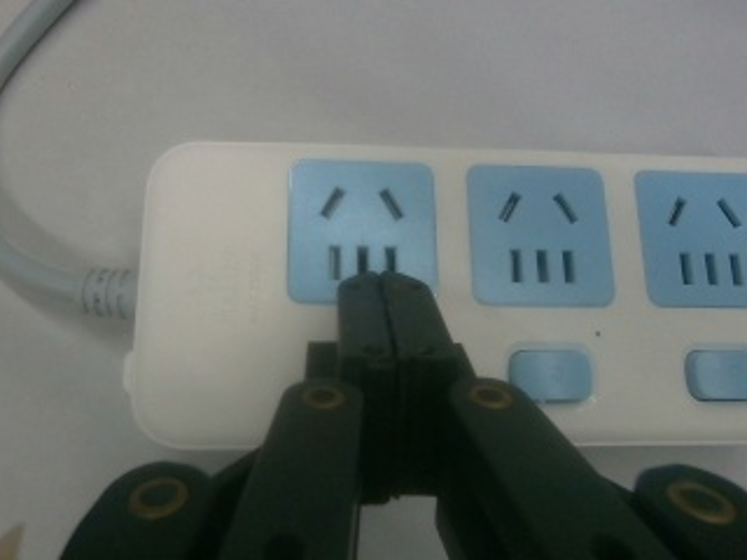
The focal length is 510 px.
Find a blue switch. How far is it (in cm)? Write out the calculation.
Location: (727, 374)
Opposite edges: (728, 351), (728, 400)
Apparent span = 400 − 351 = 49 px
Actual span ≈ 1.1 cm
Distance = focal length × actual span / apparent span = 510 × 1.1 / 49 = 11.4 cm
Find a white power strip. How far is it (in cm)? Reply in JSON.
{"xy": [652, 318], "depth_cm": 11.5}
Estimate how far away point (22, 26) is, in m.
0.146
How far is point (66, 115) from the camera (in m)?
0.145
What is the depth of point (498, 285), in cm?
11.4
